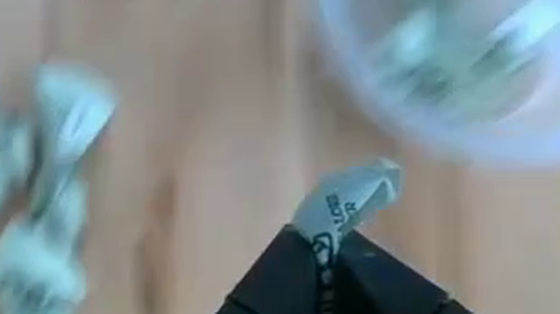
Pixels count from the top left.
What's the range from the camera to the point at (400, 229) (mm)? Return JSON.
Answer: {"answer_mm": 194}
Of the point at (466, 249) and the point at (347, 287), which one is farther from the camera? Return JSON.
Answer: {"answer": "point at (466, 249)"}
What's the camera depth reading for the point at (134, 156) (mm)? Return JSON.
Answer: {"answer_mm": 202}
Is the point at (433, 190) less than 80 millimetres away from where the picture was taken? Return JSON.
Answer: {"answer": false}
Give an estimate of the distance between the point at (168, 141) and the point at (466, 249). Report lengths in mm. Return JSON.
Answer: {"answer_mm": 104}
